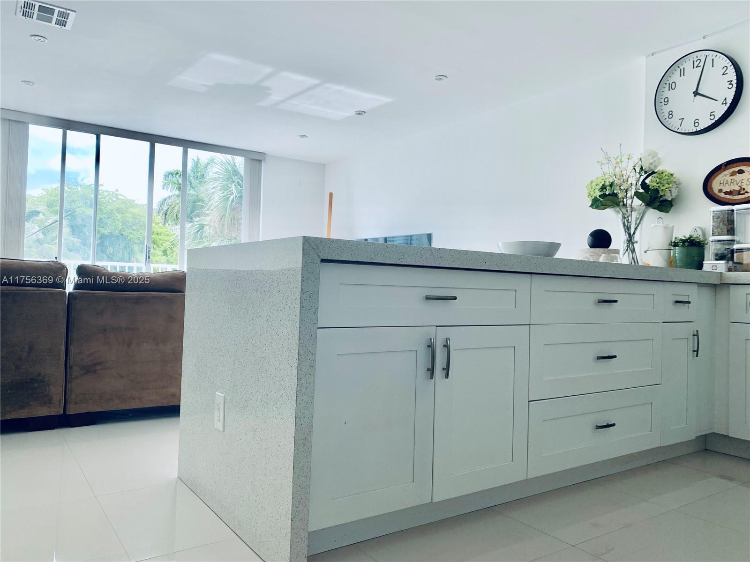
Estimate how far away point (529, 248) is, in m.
2.507
